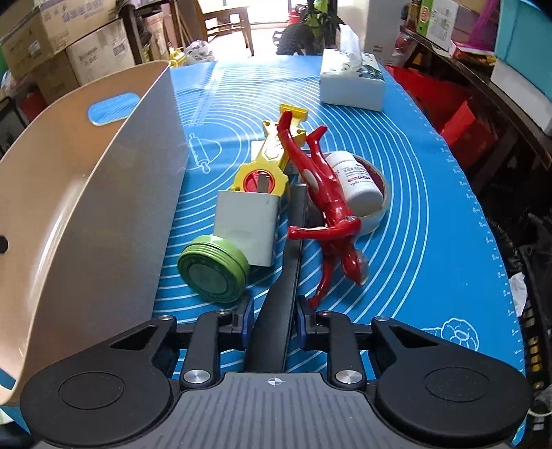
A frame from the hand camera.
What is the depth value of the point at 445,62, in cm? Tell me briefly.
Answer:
From the viewpoint of this photo, the point at 445,62 is 73.5 centimeters away.
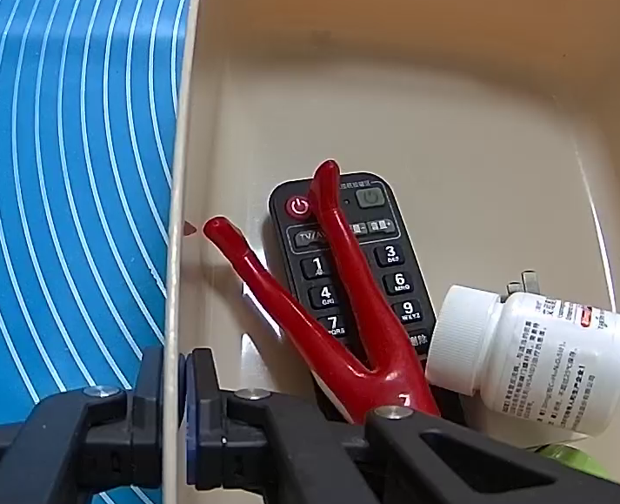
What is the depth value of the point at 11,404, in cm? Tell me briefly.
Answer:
From the viewpoint of this photo, the point at 11,404 is 20.4 centimeters away.
